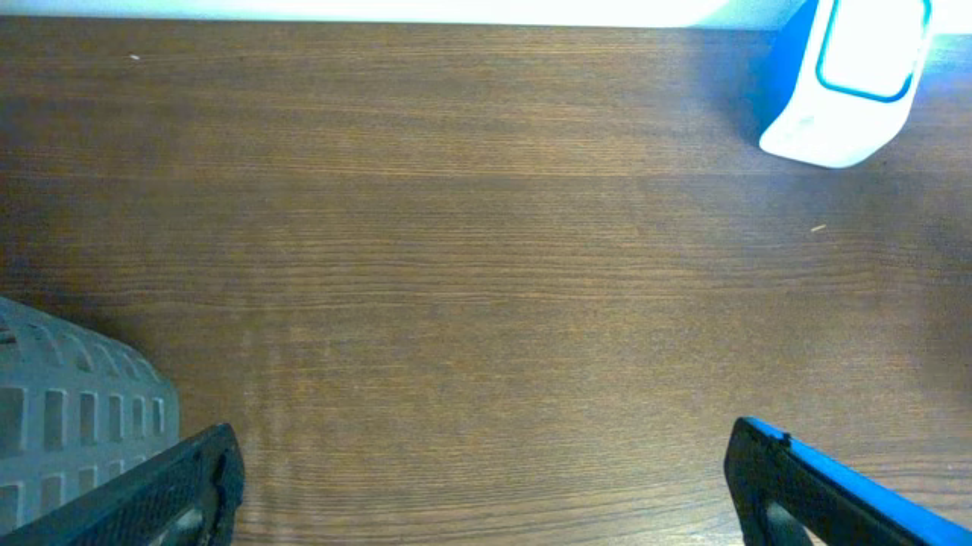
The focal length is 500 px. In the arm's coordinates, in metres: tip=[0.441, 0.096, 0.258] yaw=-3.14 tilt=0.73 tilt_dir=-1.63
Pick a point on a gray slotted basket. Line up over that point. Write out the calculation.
Gray slotted basket: at (88, 402)
Spot straight below the gripper: (463, 423)
Gap right in the picture ≈ -0.180 m
Gap up in the picture ≈ 0.009 m
Picture right, in the arm's axes = (cos(yaw), sin(yaw)) = (cos(-3.14), sin(-3.14)) = (-1.000, -0.002)
Picture up, in the arm's axes = (-sin(yaw), cos(yaw)) = (0.002, -1.000)
Move = gap right × picture right + gap up × picture up = -0.180 × (-1.000, -0.002) + 0.009 × (0.002, -1.000) = (0.180, -0.009) m
Target = tip + move = (0.441, 0.096) + (0.180, -0.009) = (0.621, 0.087) m
Length of the move = √(0.180² + (-0.009)²) = 0.180 m
Lined up before the move (within 0.02 m)? 0.180 ≥ 0.02, so no
